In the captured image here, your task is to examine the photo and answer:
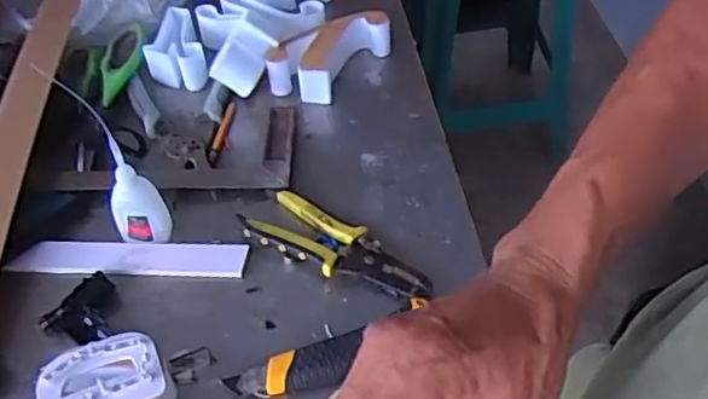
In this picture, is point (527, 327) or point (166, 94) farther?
point (166, 94)

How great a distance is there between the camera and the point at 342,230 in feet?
1.987

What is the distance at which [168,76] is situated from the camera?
29.80 inches

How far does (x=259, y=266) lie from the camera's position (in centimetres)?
60.4

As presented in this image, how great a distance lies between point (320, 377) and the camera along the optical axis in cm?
51.8

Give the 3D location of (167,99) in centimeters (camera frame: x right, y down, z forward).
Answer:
(-19.4, -10.4, 75.0)

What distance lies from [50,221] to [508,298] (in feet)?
1.561

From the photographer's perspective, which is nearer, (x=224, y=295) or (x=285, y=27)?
(x=224, y=295)

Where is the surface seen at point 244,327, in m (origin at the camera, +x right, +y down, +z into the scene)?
(-0.085, 0.100, 0.564)

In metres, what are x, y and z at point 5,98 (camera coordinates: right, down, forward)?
(-0.334, -0.097, 0.692)

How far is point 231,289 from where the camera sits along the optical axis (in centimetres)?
59.0

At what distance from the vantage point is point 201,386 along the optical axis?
1.740 feet

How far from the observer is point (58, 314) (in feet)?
1.857

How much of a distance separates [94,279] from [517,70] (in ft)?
4.901

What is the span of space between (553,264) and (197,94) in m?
0.520

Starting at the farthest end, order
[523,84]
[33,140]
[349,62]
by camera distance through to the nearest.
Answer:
[523,84], [349,62], [33,140]

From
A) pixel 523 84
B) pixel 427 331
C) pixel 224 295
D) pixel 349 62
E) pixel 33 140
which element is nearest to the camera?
pixel 427 331

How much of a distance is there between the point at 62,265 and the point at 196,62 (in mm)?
250

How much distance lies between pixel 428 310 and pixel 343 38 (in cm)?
51.3

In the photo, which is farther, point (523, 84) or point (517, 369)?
point (523, 84)

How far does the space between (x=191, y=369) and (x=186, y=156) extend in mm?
224

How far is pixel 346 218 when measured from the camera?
631 mm

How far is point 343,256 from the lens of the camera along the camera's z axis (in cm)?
58.9
